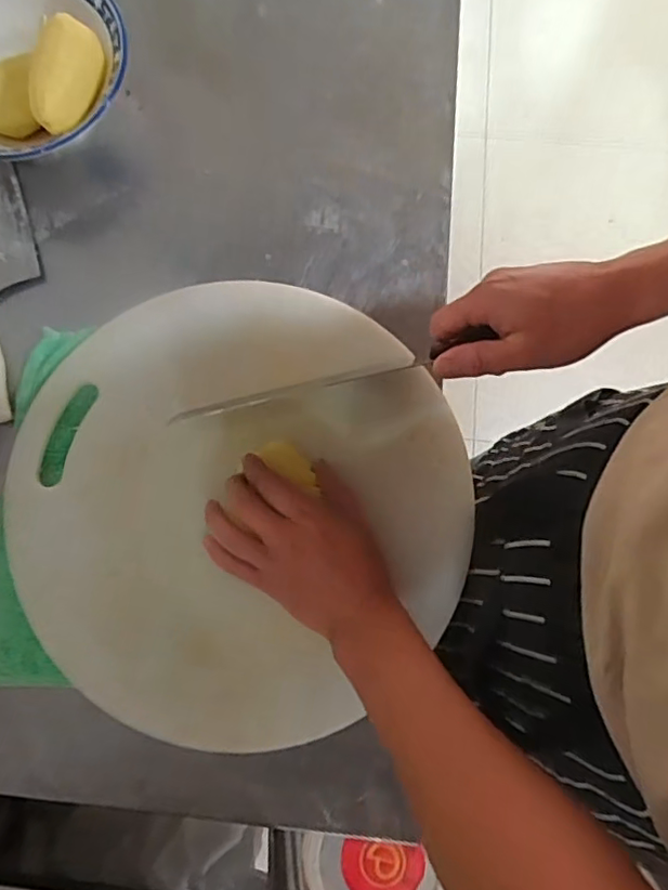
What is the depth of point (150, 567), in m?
0.476
